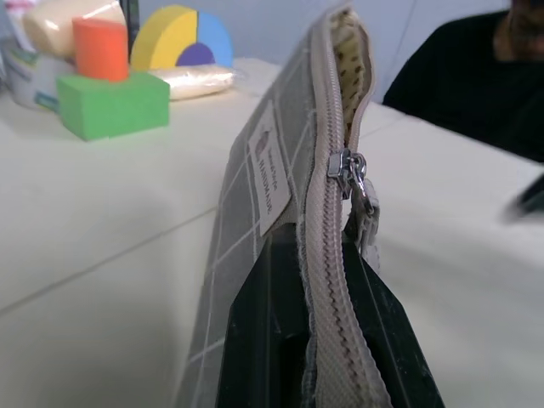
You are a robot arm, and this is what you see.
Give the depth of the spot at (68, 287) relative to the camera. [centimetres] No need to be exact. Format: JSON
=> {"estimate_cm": 19}
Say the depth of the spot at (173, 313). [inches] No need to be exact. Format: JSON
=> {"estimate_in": 7}
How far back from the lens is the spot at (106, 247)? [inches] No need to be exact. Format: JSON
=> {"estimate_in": 9}
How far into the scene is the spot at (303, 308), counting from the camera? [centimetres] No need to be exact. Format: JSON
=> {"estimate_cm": 6}
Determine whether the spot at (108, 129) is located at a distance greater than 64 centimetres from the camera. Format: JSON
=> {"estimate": false}
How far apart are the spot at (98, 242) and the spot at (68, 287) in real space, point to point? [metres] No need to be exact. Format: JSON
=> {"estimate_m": 0.04}
